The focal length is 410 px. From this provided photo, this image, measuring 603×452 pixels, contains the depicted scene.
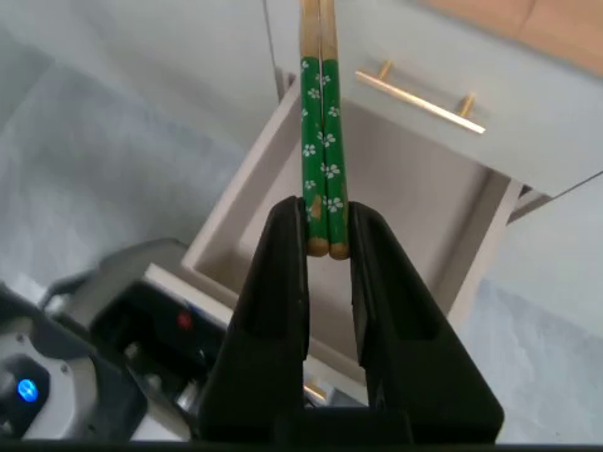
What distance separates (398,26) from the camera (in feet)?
1.323

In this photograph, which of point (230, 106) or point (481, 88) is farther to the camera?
point (230, 106)

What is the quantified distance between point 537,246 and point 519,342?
417 mm

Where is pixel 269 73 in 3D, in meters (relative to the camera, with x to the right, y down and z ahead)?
(-0.048, -0.226, 0.604)

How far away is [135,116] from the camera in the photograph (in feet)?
3.911

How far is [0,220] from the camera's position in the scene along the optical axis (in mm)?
1159

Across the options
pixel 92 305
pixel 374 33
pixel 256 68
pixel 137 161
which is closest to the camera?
pixel 374 33

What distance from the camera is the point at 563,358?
3.308ft

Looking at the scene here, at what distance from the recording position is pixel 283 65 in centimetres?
56.8

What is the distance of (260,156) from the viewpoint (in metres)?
0.588

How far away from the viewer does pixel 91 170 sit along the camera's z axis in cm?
116.3

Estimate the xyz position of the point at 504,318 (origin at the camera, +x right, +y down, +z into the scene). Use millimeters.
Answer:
(507, 231, 1033)

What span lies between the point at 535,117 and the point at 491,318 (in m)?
0.733

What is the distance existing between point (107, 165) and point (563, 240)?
43.84 inches

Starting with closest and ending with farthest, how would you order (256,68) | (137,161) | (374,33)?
1. (374,33)
2. (256,68)
3. (137,161)

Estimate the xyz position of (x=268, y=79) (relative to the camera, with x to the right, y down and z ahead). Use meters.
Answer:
(-0.051, -0.223, 0.621)

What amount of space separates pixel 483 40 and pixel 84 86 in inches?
47.43

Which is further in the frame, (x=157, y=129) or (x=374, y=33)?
(x=157, y=129)

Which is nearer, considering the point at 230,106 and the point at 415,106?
the point at 415,106

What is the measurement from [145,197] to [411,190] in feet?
2.455

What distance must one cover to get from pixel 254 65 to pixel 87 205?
78.0cm

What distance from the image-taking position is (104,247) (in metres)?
1.122

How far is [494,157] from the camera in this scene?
0.532 m
